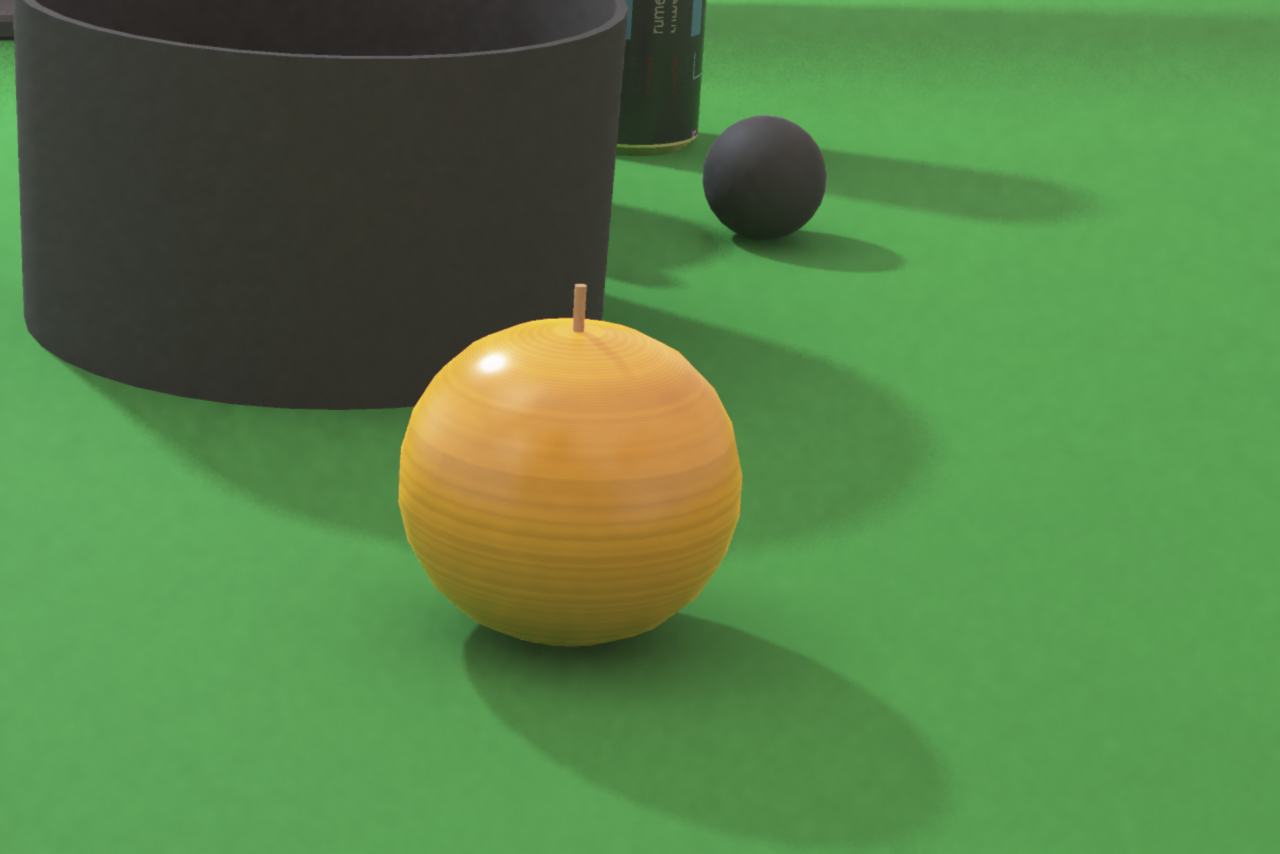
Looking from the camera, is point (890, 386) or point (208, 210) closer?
point (208, 210)

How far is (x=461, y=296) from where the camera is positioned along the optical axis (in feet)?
2.727

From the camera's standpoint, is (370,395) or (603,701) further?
(370,395)

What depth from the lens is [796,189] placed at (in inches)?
39.03

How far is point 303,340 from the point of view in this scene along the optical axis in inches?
32.35

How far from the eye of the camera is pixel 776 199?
99.0cm

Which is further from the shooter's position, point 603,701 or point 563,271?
point 563,271

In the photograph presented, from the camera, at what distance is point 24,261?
2.871 ft

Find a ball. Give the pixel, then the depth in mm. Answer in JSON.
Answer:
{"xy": [764, 177], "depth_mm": 988}

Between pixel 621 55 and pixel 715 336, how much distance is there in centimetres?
9.1

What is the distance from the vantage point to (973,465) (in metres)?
0.817

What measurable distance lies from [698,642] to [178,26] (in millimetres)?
336

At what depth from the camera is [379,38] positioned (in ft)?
3.152

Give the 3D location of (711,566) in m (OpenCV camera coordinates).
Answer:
(0.015, 0.030, 0.676)

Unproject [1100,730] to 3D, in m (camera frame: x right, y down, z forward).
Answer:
(0.097, 0.064, 0.663)

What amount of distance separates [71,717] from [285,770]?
50 mm

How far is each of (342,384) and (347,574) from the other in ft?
0.380

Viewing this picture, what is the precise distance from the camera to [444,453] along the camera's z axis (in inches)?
26.01
